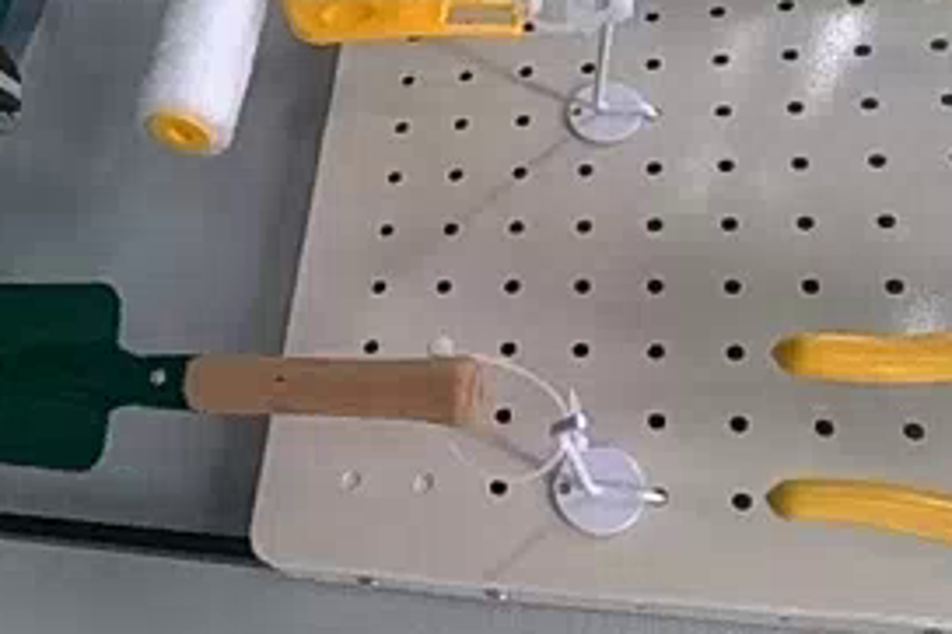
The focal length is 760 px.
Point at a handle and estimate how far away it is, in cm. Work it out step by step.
Location: (428, 390)
Edges: (332, 359), (332, 415)
Apparent size = 415 - 359 = 56 px
True size ≈ 1.6 cm
Depth = focal length * true size / apparent size = 760 * 1.6 / 56 = 21.7 cm
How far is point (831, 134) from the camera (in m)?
0.315
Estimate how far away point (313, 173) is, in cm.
40.1
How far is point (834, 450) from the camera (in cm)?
27.0
